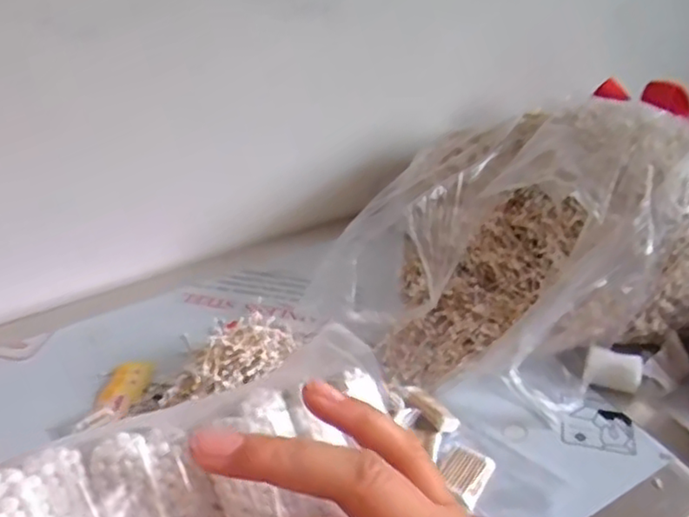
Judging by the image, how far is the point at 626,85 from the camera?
1.332m

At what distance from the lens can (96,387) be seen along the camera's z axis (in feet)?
3.204

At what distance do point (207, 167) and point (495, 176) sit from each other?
1.717 feet

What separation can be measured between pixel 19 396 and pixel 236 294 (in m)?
0.360

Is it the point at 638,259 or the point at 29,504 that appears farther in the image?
the point at 638,259

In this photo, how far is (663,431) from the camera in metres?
0.924

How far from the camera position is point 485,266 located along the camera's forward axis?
1120 millimetres

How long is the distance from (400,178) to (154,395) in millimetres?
591

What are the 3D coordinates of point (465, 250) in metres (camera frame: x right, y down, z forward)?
(0.202, -0.013, 1.117)

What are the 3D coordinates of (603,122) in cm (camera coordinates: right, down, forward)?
(44.1, -23.2, 113.6)

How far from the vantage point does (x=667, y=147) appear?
1.014 meters

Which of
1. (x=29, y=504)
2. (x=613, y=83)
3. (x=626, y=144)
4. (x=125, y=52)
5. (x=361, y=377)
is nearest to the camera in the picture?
(x=29, y=504)

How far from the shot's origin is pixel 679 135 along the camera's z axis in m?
1.045

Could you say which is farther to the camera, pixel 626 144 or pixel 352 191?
pixel 352 191

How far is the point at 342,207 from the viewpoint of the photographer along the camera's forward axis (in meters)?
1.272

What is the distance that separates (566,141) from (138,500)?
3.258 feet

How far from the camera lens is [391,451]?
0.727ft

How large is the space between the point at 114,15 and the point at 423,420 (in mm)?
851

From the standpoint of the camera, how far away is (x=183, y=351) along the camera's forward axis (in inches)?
40.64

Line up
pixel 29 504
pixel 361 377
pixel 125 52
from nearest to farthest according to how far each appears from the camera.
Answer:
pixel 29 504 → pixel 361 377 → pixel 125 52

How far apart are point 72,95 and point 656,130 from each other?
96.4 cm

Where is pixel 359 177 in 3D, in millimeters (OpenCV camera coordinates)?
(28, -154, 1279)
